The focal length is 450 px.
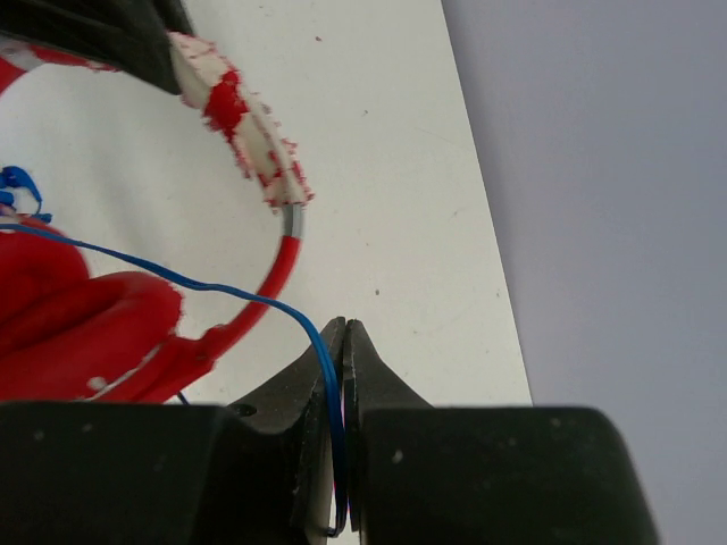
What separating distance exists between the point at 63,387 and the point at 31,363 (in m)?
0.013

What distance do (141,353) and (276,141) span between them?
101 millimetres

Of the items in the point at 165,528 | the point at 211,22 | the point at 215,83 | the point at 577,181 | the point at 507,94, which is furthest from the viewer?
the point at 507,94

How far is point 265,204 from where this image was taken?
1.443 feet

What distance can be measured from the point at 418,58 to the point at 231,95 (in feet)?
1.450

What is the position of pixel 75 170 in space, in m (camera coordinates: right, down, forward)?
(-0.232, -0.087, 0.354)

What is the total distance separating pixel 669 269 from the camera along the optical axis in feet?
1.511

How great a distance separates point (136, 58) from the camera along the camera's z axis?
0.594 ft

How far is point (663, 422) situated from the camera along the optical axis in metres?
0.511

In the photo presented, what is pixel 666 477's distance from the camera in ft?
1.729

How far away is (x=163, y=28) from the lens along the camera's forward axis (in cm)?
17.3

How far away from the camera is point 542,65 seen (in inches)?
20.07

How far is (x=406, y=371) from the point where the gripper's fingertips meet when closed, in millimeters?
396

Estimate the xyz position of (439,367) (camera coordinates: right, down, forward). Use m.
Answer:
(0.094, 0.110, 0.558)

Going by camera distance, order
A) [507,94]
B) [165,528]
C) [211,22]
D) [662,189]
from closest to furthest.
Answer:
[165,528] < [211,22] < [662,189] < [507,94]

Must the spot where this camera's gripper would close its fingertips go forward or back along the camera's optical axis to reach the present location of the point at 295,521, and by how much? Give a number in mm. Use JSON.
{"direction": "back", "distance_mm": 88}

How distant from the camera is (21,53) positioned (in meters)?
0.181

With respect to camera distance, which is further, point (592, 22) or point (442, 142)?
point (442, 142)

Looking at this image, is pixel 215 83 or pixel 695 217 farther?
pixel 695 217

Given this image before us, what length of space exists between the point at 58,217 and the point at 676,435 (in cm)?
66.0

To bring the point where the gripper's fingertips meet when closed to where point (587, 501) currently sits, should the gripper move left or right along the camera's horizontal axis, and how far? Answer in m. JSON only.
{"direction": "right", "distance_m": 0.021}

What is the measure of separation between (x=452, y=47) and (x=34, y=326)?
1.970ft

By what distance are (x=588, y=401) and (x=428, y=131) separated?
0.411 m

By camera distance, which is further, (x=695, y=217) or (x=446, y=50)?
(x=446, y=50)

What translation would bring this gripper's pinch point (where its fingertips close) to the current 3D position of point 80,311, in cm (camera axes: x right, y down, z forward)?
(-10.8, -0.4, 2.8)

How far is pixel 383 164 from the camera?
52.0 centimetres

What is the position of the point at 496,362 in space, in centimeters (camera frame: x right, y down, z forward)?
(18.4, 11.6, 61.5)
